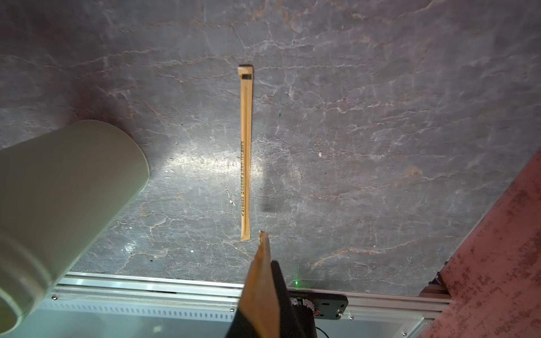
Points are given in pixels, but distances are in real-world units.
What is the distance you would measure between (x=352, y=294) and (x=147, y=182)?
1.386 ft

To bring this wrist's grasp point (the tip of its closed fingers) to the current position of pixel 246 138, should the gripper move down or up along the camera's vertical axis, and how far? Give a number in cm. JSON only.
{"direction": "up", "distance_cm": 8.2}

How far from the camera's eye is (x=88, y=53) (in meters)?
0.192

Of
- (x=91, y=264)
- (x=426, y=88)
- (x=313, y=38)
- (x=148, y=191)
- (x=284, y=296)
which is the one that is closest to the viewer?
(x=284, y=296)

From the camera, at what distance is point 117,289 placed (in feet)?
1.234

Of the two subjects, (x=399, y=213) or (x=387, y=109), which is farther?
(x=399, y=213)

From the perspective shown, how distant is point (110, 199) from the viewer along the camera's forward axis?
7.41 inches

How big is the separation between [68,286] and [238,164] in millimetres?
434

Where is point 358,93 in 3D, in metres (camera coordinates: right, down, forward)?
(0.101, -0.074, 0.211)

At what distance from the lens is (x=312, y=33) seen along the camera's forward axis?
0.606 ft

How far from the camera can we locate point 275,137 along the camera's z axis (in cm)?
23.3

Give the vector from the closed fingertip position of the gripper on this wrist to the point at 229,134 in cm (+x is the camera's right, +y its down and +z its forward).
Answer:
(-4.6, -8.6, 13.6)

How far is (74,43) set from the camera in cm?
18.8

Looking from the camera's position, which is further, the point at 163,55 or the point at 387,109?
the point at 387,109

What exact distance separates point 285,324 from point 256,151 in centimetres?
19.3

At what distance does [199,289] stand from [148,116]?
32.1 cm

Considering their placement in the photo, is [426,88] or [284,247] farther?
[284,247]

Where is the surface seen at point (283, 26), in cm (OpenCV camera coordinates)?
(1.5, -12.4, 18.3)

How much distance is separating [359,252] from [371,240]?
0.100 feet

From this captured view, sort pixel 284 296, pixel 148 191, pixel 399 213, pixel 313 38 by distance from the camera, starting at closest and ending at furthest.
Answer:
pixel 284 296, pixel 313 38, pixel 148 191, pixel 399 213

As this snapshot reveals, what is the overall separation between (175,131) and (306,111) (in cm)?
15.7

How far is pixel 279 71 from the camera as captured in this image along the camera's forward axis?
20.0 centimetres

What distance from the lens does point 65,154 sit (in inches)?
6.70

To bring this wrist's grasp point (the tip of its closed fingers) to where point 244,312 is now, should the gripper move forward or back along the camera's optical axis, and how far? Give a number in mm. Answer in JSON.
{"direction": "back", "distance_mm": 30}

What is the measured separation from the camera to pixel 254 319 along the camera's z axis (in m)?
0.064

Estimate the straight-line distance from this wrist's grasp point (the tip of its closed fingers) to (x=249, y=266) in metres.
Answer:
0.279

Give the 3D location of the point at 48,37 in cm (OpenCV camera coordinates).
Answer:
(-21.5, -11.7, 18.6)
